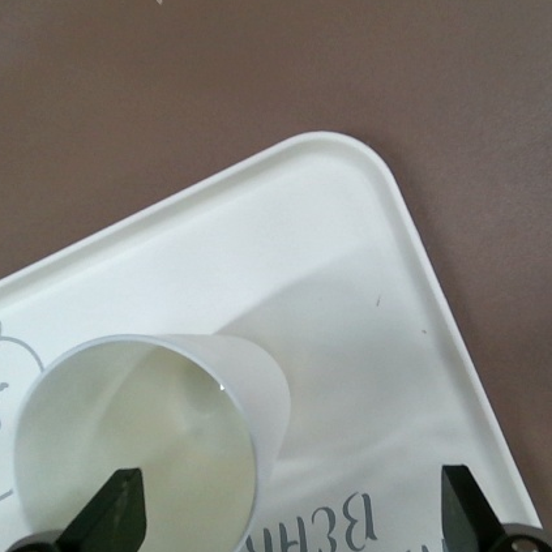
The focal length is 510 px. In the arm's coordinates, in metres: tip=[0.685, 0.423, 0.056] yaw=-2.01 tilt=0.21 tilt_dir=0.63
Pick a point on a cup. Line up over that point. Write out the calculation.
Cup: pixel (189, 409)
Going straight down, the gripper lands at: (323, 426)
Error right in the image ≈ -0.057 m
Error up in the image ≈ 0.008 m
Image right, in the arm's axes = (cos(yaw), sin(yaw)) = (cos(-2.01), sin(-2.01)) = (-0.425, -0.905)
Image up, in the arm's axes = (-sin(yaw), cos(yaw)) = (0.905, -0.425)
Move = error right · image right + error up · image up = -0.057 · (-0.425, -0.905) + 0.008 · (0.905, -0.425) = (0.031, 0.048) m
Goal = tip + move = (0.685, 0.423) + (0.031, 0.048) = (0.716, 0.471) m
Distance to move = √(0.031² + 0.048²) = 0.057 m
Already lined up (within 0.02 m)? 0.057 ≥ 0.02, so no
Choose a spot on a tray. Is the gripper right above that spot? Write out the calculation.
Tray: pixel (291, 252)
Going straight down, the gripper lands at: (323, 426)
Error right in the image ≈ -0.012 m
Error up in the image ≈ 0.075 m
Image right, in the arm's axes = (cos(yaw), sin(yaw)) = (cos(-2.01), sin(-2.01)) = (-0.425, -0.905)
Image up, in the arm's axes = (-sin(yaw), cos(yaw)) = (0.905, -0.425)
Move = error right · image right + error up · image up = -0.012 · (-0.425, -0.905) + 0.075 · (0.905, -0.425) = (0.073, -0.021) m
Goal = tip + move = (0.685, 0.423) + (0.073, -0.021) = (0.758, 0.402) m
Distance to move = √(0.073² + (-0.021)²) = 0.076 m
Lined up (within 0.02 m)? 0.076 ≥ 0.02, so no
